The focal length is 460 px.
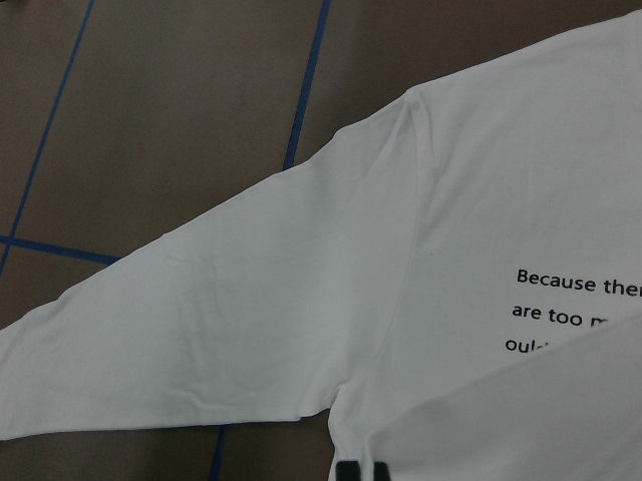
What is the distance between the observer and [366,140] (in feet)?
1.279

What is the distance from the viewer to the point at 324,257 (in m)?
0.381

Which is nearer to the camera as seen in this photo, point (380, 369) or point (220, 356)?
point (380, 369)

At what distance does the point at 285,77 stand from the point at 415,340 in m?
0.279

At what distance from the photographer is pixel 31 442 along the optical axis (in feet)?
1.577

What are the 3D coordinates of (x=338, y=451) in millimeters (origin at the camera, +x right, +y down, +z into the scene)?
(12, 152, 332)

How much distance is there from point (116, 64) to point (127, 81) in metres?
0.042

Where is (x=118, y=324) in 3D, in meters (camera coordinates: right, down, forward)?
(-0.204, 0.086, 0.466)

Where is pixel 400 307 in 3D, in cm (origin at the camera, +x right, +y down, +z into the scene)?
(5.8, 5.0, 34.1)

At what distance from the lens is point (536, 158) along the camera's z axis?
1.065 ft

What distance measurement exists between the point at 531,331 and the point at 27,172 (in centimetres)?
63.1

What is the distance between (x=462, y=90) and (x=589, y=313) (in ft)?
0.614

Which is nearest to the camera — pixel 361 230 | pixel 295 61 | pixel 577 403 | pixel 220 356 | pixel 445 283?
pixel 577 403

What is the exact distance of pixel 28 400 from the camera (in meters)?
0.497

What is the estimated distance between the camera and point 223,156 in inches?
18.12

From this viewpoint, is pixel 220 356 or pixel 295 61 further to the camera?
pixel 295 61

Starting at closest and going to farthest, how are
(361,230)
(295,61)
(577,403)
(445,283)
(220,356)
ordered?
1. (577,403)
2. (445,283)
3. (361,230)
4. (220,356)
5. (295,61)

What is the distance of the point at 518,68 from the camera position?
347 millimetres

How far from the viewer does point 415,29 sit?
0.398 metres

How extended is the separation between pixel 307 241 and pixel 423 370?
14.1 cm

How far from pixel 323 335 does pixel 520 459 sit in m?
0.157

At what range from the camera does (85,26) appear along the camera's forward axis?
0.644 m

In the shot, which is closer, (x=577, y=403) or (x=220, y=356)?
(x=577, y=403)
